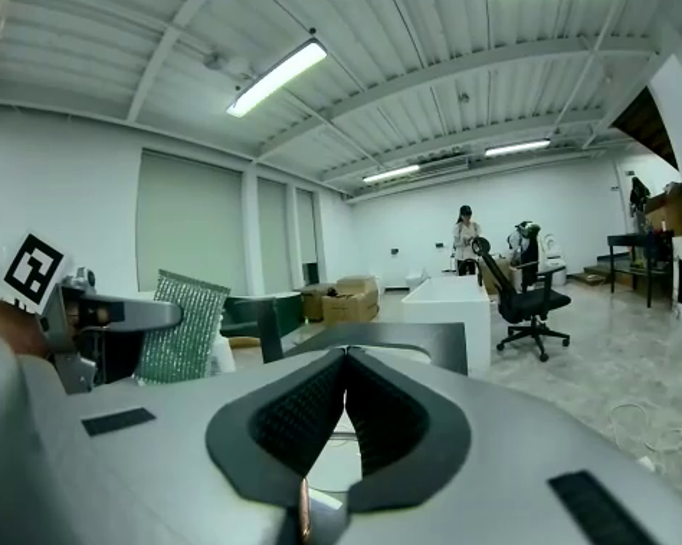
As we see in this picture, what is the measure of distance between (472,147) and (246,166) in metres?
4.27

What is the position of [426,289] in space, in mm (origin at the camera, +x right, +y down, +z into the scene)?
(935, 203, 2291)

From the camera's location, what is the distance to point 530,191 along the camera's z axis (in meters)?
3.39

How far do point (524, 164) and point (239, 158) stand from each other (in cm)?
545.3

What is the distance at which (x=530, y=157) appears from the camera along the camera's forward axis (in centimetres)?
317.2

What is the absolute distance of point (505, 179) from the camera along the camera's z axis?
11.899ft

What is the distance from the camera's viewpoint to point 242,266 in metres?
3.31

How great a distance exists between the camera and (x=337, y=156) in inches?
145.46

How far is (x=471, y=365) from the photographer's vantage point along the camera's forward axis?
1.62m

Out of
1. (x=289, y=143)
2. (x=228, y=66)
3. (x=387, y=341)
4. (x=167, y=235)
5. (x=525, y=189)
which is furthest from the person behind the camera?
(x=525, y=189)

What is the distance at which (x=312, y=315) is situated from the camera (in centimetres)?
340.5

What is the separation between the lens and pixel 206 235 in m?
2.84

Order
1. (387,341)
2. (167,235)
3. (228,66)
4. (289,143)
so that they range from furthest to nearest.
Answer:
(289,143), (167,235), (228,66), (387,341)

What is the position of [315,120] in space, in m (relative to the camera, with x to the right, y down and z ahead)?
(-0.349, -1.988, 2.419)

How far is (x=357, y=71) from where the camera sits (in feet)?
5.54

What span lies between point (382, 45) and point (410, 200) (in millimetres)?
3591

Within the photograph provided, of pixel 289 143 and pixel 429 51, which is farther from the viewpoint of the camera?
pixel 289 143

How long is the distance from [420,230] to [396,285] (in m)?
1.42

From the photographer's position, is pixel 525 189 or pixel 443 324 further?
pixel 525 189

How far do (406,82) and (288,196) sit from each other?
9.587ft

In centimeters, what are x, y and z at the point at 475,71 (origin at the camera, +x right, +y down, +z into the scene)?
(135.9, -198.4, 139.6)

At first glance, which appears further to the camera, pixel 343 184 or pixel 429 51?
pixel 343 184

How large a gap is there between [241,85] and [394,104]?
1901 millimetres
